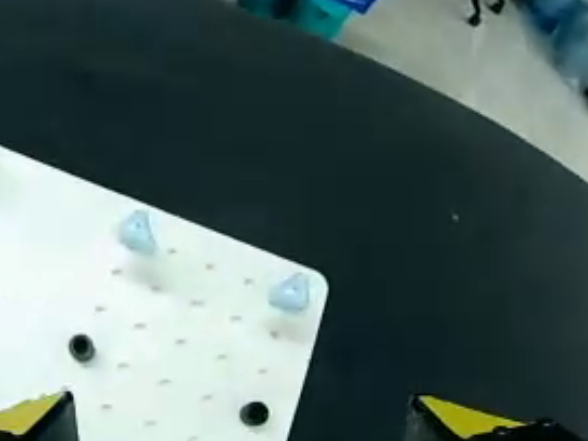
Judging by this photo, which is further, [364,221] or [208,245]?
[364,221]

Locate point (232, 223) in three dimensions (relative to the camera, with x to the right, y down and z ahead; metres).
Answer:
(-0.033, 0.002, 0.241)

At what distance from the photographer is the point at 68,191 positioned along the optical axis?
0.687ft

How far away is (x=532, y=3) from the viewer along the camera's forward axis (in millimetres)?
2364

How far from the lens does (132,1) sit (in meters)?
0.30

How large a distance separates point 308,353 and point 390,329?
55 millimetres

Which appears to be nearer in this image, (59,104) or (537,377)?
(59,104)

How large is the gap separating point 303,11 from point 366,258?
106.3 centimetres

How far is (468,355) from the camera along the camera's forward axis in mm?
252

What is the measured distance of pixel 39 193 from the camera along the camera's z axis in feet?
0.67

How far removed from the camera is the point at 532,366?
26.5 cm

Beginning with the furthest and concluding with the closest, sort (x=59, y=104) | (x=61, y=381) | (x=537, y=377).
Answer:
(x=537, y=377), (x=59, y=104), (x=61, y=381)

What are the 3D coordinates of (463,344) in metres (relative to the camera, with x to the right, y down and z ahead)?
(0.103, 0.073, 0.254)

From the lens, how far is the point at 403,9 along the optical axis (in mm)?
1858

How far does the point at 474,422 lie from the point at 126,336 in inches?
6.05

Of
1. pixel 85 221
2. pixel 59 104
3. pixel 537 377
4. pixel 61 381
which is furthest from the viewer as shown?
pixel 537 377

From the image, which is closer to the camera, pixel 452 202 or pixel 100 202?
pixel 100 202

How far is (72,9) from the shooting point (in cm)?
28.0

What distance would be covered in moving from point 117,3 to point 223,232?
0.664 ft

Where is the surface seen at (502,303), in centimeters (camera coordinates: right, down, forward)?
(14.0, 5.4, 27.9)

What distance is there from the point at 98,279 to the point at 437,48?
1.91 m

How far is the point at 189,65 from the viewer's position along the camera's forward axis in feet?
0.93

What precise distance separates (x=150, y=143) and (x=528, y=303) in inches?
10.62
